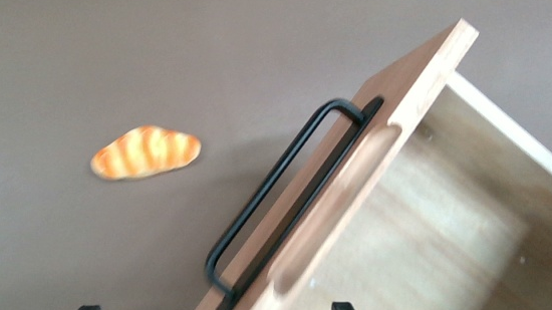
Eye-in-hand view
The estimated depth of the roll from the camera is 0.487 m.
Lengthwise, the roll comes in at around 0.137 m.
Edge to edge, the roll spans 0.061 m.
